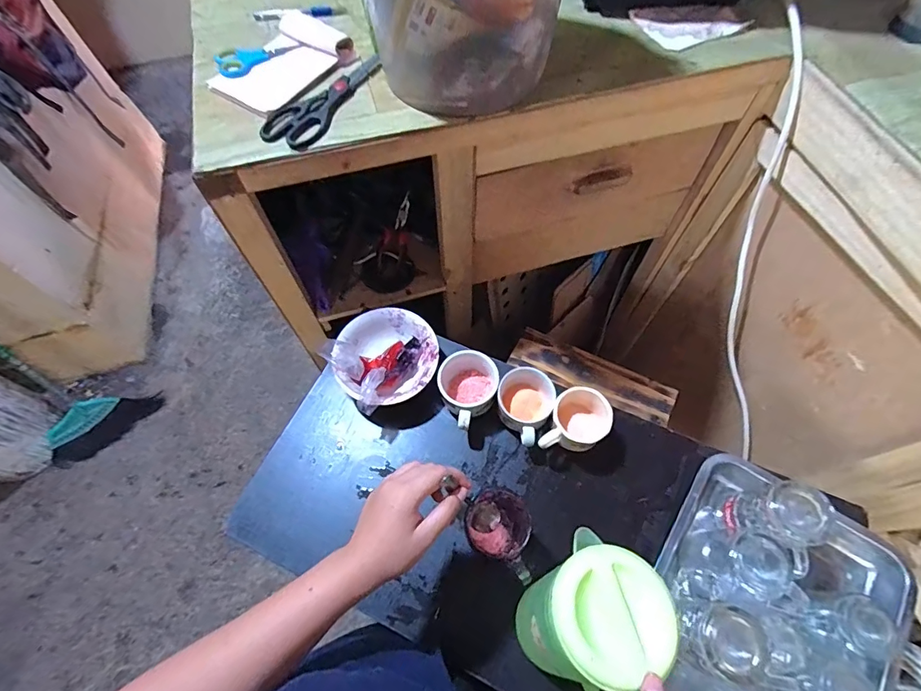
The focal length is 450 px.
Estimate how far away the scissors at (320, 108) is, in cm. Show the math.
Edges: (259, 136), (381, 66)
True size parallel to the image plane: about 17.8 cm
Size in pixels = sqrt((381 - 259)^2 + (136 - 66)^2) = 141 px
Distance from the camera = focal length * true size / size in pixels = 450 * 17.8 / 141 = 56.8 cm
